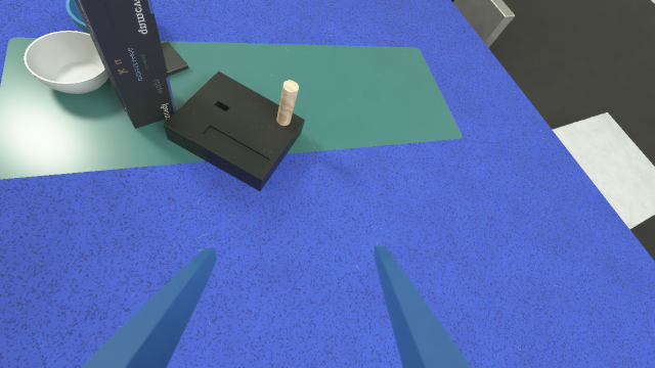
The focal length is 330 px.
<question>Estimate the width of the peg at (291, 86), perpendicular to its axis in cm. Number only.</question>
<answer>1.7</answer>
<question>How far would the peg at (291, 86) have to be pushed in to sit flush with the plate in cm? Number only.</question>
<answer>6.2</answer>
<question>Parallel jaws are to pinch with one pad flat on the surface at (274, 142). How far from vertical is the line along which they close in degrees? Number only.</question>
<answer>0</answer>
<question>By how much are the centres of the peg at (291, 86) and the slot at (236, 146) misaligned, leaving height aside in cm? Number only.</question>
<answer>7.2</answer>
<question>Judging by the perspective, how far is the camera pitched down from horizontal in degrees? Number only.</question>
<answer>59</answer>
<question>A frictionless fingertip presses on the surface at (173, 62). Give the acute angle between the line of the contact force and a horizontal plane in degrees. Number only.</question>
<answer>89</answer>
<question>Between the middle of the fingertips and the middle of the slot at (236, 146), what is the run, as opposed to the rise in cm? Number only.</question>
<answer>18.6</answer>
